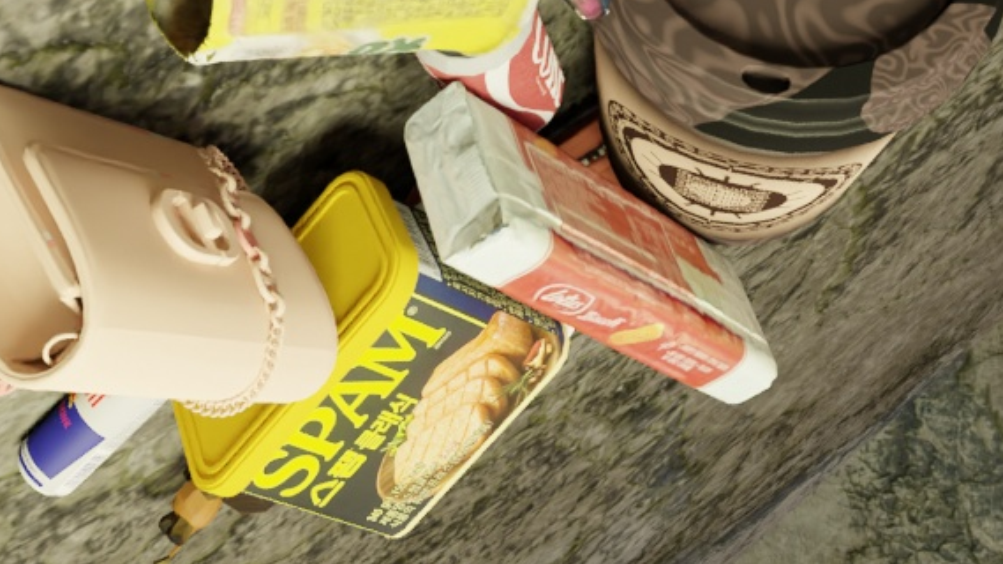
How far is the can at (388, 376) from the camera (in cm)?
68.2
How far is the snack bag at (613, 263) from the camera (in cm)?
70.5
